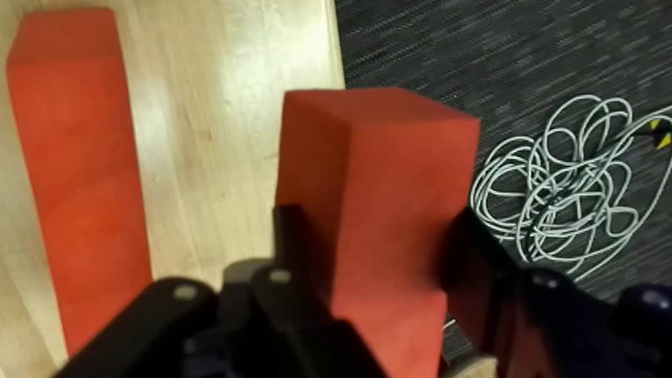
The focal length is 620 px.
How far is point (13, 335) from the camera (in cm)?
32.1
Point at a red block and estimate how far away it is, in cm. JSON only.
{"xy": [392, 213], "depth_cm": 14.9}
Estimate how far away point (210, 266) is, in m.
0.330
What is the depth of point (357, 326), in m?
0.156
